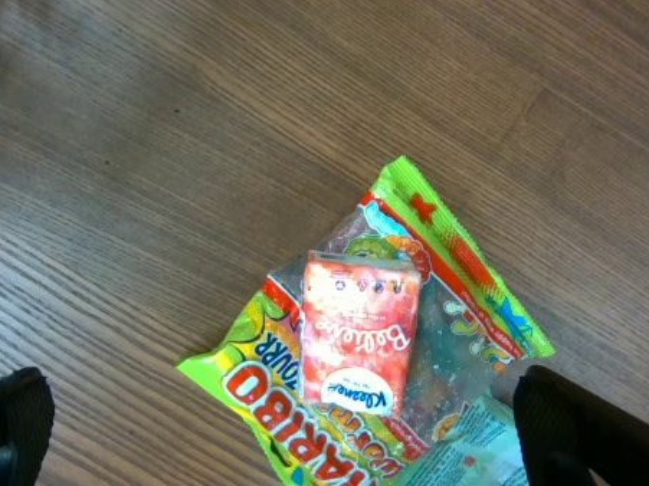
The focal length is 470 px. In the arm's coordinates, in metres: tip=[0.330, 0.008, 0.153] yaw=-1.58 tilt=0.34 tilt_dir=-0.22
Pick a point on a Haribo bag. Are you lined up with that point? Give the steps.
Haribo bag: pixel (331, 445)
Going straight down, the gripper lands at: (263, 251)
Gap right in the image ≈ 0.035 m
Gap up in the image ≈ -0.101 m
Image right, in the arm's axes = (cos(yaw), sin(yaw)) = (cos(-1.58), sin(-1.58)) = (-0.009, -1.000)
Image up, in the arm's axes = (-sin(yaw), cos(yaw)) = (1.000, -0.009)
Move = gap right × image right + gap up × image up = 0.035 × (-0.009, -1.000) + (-0.101) × (1.000, -0.009) = (-0.101, -0.034) m
New position = tip + move = (0.330, 0.008) + (-0.101, -0.034) = (0.229, -0.026) m
Length of the move = √((-0.101)² + (-0.034)²) = 0.107 m
Lined up (within 0.02 m)? 0.107 ≥ 0.02, so no
